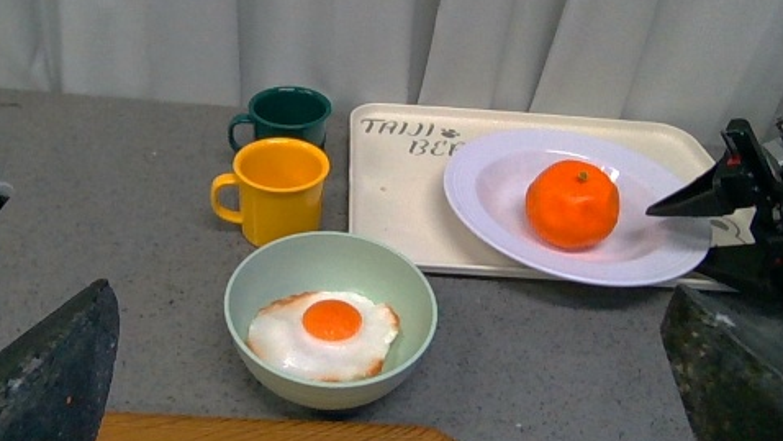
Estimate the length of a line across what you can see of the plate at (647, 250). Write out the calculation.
Actual size ~ 22.5 cm
Edges: (447, 164), (707, 250)
Size in the image = sqrt((707 - 447)**2 + (250 - 164)**2) = 274 px
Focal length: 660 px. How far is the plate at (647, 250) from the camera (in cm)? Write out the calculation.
Depth = focal length * actual size / size in the image = 660 * 22.5 / 274 = 54.2 cm
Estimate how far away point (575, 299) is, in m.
0.512
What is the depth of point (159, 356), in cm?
43.9
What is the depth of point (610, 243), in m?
0.565
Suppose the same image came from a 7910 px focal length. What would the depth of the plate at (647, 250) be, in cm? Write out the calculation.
Depth = focal length * actual size / size in the image = 7910 * 22.5 / 274 = 649.5 cm
